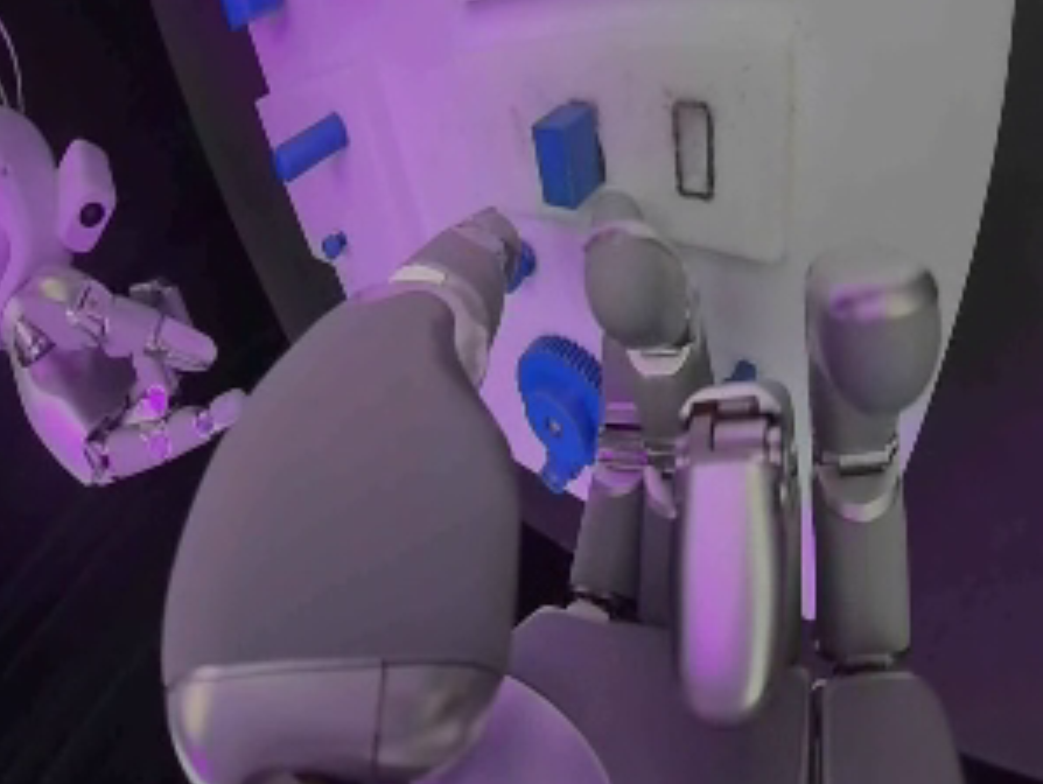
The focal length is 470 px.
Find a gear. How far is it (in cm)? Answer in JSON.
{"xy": [547, 397], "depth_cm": 21.0}
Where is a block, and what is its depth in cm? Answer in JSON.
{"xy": [561, 145], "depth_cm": 12.6}
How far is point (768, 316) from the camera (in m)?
0.141
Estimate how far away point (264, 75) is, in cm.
28.5
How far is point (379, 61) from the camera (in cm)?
19.0
